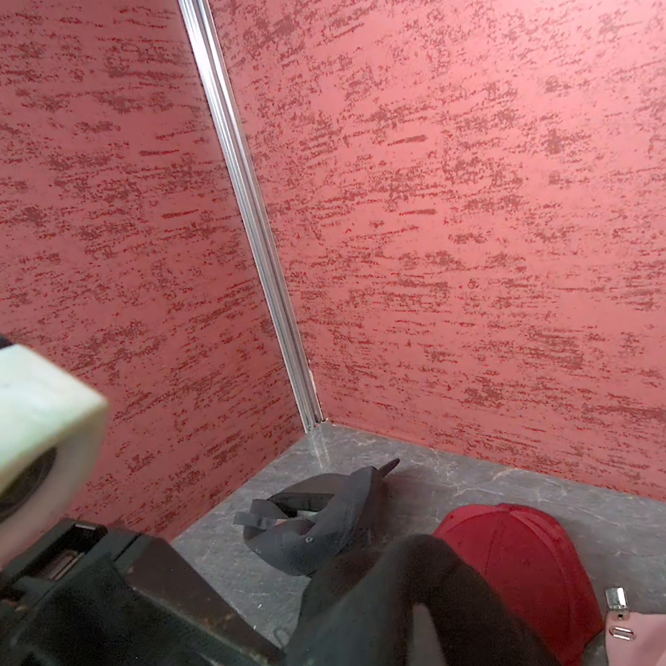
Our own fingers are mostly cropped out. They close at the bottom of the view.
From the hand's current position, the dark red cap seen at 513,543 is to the right.
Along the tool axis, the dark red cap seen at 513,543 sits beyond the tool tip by 0.264 m.
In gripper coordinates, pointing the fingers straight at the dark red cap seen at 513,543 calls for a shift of 0.111 m right and 0.239 m down.
